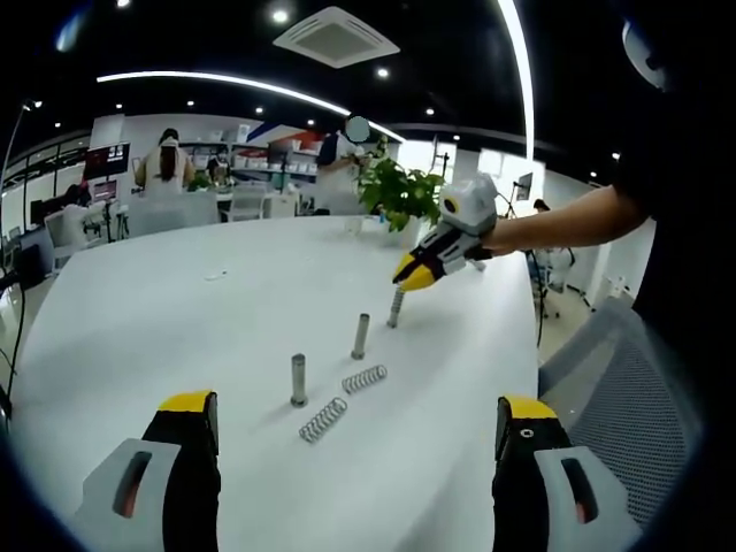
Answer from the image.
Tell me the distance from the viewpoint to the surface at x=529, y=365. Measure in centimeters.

29.7 cm

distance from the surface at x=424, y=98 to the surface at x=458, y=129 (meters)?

1.171 m

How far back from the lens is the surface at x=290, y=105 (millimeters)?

3863 mm

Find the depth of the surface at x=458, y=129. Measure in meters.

4.019 m

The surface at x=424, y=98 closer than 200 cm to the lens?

no

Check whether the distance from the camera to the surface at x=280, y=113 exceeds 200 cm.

yes

